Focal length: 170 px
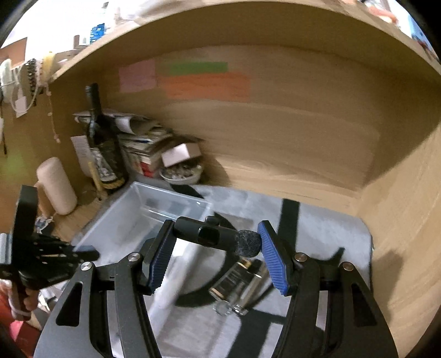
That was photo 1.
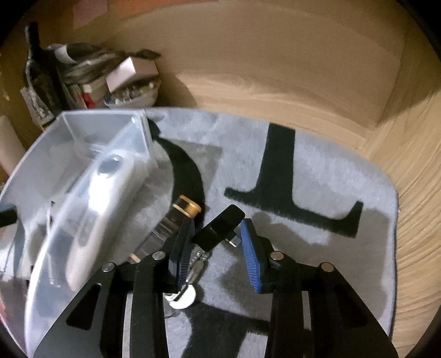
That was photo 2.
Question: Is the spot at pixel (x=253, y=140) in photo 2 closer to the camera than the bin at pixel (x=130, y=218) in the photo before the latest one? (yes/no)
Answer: Yes.

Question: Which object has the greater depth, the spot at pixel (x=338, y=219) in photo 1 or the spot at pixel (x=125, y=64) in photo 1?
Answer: The spot at pixel (x=125, y=64) in photo 1.

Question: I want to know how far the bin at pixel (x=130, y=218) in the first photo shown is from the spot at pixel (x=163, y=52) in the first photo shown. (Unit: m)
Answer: 0.380 m.

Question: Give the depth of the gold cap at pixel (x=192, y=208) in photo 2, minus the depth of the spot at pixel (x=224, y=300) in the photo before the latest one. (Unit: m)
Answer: -0.050 m.

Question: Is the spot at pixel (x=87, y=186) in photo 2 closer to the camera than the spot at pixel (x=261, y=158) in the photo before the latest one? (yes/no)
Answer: Yes.

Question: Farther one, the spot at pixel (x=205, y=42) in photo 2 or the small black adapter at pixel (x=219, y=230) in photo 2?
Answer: The spot at pixel (x=205, y=42) in photo 2.

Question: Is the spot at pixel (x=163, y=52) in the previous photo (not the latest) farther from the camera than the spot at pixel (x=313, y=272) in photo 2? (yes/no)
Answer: Yes.

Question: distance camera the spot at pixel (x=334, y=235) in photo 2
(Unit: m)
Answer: 0.141 m.

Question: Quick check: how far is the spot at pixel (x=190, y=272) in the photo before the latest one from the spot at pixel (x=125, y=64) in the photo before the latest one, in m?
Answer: 0.533 m.

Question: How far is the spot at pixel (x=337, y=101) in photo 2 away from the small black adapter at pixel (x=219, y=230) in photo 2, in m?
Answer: 0.281 m.

